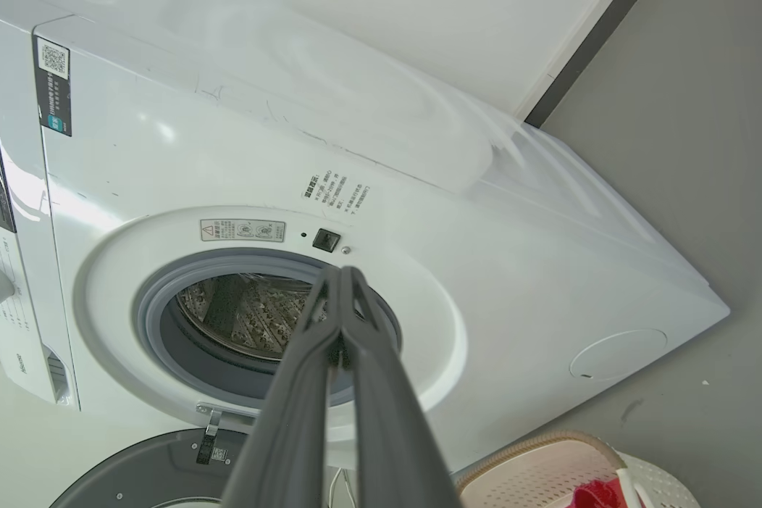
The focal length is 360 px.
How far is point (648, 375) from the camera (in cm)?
46.4
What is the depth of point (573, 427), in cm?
53.4
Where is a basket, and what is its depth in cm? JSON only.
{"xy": [516, 488], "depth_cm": 51.3}
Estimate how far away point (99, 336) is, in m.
0.465
